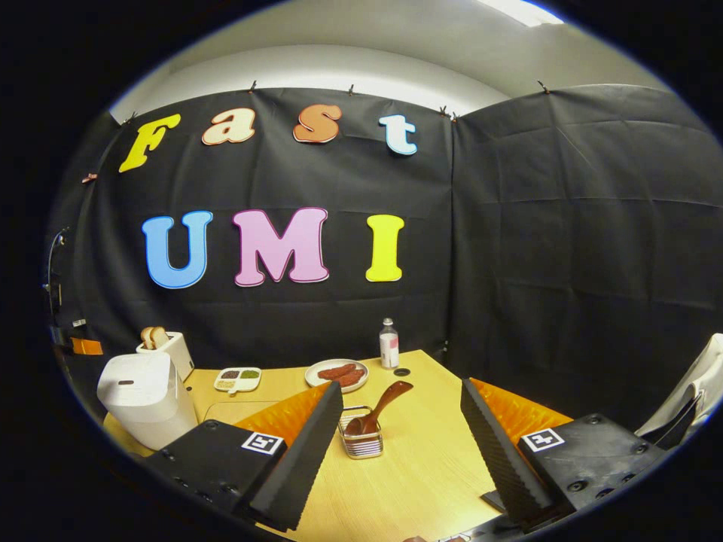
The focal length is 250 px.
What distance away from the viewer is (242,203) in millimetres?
818

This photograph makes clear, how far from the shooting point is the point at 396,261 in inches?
40.31

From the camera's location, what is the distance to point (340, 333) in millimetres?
950

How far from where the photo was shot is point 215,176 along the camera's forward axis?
77.3 cm

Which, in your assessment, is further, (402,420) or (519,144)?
(519,144)

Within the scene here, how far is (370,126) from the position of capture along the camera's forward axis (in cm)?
97.7

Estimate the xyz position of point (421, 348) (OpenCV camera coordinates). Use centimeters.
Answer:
(27.5, 41.7, 107.3)

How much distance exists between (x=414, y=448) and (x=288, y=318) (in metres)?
0.681

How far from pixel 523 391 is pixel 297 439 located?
1072 mm

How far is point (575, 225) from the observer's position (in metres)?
0.604

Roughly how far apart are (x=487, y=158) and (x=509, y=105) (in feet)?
1.335

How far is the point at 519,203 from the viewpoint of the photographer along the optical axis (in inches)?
32.92

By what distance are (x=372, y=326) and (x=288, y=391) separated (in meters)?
0.485

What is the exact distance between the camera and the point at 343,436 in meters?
0.337

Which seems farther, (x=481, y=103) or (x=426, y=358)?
(x=481, y=103)

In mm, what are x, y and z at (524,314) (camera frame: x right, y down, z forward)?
(641, 196, 791)

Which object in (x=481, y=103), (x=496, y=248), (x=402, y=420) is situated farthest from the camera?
(x=481, y=103)

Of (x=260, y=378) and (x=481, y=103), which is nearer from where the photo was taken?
(x=260, y=378)

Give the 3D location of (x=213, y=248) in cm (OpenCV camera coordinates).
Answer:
(-56.6, -9.6, 79.0)

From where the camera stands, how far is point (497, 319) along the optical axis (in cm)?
90.6

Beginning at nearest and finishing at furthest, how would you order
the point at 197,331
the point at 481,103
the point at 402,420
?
the point at 402,420 < the point at 197,331 < the point at 481,103

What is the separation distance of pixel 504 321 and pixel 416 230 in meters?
0.599

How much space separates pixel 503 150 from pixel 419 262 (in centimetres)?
76.8
